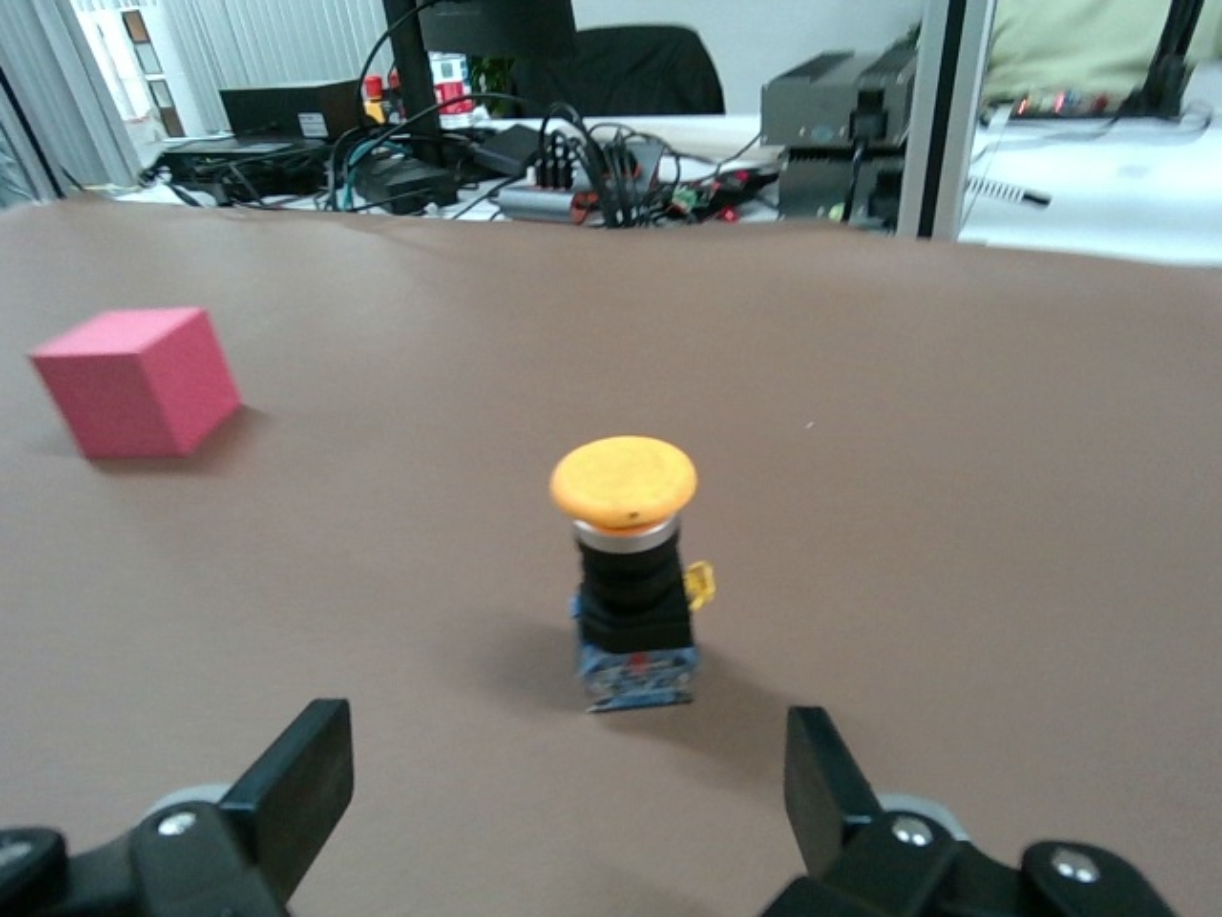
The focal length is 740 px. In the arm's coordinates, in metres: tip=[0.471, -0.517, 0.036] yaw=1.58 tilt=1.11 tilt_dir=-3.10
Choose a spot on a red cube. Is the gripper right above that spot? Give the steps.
Red cube: at (138, 381)
Going straight down, the gripper lands at: (589, 856)
Offset right in the picture ≈ -0.220 m
Offset up in the picture ≈ 0.219 m
Picture right, in the arm's axes = (cos(yaw), sin(yaw)) = (cos(1.58), sin(1.58)) = (-0.009, 1.000)
Picture up, in the arm's axes = (-sin(yaw), cos(yaw)) = (-1.000, -0.009)
Move = offset right × picture right + offset up × picture up = -0.220 × (-0.009, 1.000) + 0.219 × (-1.000, -0.009) = (-0.217, -0.222) m
New position = tip + move = (0.471, -0.517) + (-0.217, -0.222) = (0.254, -0.739) m
Length of the move = √((-0.217)² + (-0.222)²) = 0.310 m
Lined up (within 0.02 m)? 0.310 ≥ 0.02, so no
